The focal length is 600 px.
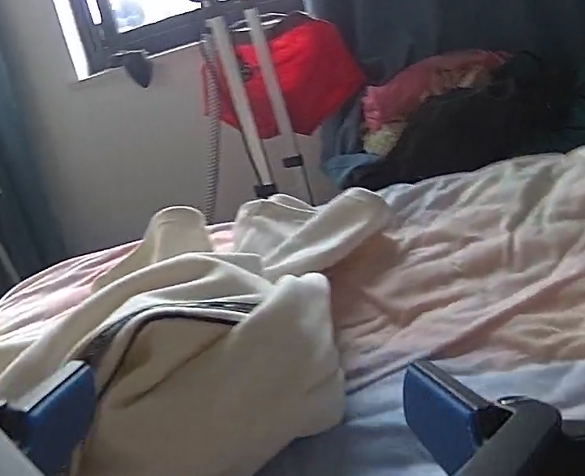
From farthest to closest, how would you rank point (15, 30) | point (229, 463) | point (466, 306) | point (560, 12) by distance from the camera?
point (15, 30) → point (560, 12) → point (466, 306) → point (229, 463)

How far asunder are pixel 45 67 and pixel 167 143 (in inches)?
19.79

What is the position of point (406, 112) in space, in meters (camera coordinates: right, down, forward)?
(0.284, -0.308, 1.454)

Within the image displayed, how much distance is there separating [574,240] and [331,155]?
43.05 inches

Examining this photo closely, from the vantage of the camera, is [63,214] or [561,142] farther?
[63,214]

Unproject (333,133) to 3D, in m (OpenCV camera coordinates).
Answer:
(0.113, -0.282, 1.621)

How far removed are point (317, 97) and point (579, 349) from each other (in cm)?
110.6

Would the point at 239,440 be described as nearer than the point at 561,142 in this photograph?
Yes

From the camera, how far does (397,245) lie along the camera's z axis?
25.96 inches

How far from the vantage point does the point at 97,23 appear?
186.2 cm

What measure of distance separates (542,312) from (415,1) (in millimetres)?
1264

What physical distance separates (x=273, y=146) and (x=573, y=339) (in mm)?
1119

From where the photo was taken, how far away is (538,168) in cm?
72.9

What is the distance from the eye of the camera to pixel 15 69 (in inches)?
72.58

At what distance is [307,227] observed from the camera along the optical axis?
2.305ft

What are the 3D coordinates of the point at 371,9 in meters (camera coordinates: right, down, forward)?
(0.219, -0.617, 1.551)

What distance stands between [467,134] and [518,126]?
10.7 centimetres

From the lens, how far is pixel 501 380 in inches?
16.75

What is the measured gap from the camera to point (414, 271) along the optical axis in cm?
59.8

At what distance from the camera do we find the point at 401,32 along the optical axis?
5.135ft

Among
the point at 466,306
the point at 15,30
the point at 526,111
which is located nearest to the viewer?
the point at 466,306

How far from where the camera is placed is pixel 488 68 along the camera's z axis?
4.714 ft

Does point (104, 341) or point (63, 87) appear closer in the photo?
point (104, 341)
